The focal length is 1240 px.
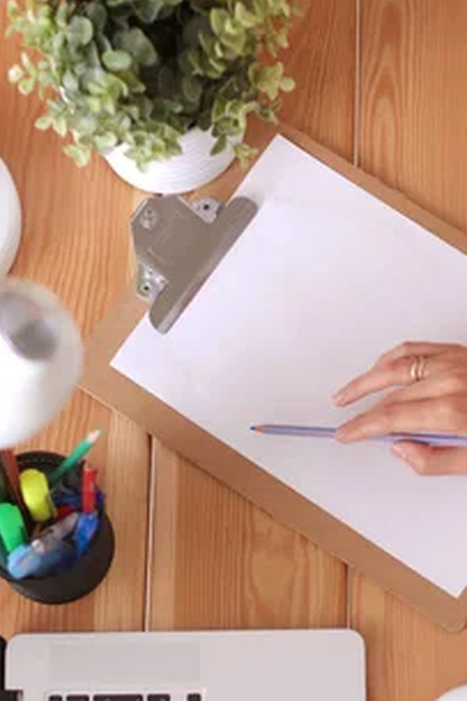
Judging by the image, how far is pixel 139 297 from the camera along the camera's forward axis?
0.93 meters

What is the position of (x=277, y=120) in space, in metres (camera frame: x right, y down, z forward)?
(0.03, -0.17, 0.94)

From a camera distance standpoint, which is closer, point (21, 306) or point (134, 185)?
point (21, 306)

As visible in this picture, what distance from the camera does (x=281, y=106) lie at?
97 cm

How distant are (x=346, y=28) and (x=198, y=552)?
1.40ft

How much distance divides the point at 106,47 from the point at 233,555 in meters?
0.37

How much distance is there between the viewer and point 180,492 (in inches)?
36.0

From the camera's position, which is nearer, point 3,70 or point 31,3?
point 31,3

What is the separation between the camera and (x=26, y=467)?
860mm

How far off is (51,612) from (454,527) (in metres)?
0.30

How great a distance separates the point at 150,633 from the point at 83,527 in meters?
0.10

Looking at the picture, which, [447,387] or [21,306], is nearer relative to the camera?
[21,306]

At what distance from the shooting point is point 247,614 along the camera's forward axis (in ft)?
2.93

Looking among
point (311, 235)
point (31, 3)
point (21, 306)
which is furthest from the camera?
point (311, 235)

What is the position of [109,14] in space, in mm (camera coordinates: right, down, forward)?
(-77, -210, 787)

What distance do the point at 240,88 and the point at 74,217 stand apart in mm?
197

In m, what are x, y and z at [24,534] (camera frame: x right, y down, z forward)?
(-0.14, 0.12, 0.82)

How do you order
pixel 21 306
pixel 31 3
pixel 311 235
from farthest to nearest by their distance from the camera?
pixel 311 235 → pixel 31 3 → pixel 21 306

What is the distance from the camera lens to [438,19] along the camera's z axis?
0.98 metres

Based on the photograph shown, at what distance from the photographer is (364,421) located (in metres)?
0.87

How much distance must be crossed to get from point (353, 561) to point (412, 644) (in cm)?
7

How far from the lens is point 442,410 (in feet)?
2.84

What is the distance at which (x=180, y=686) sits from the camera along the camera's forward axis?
34.2 inches
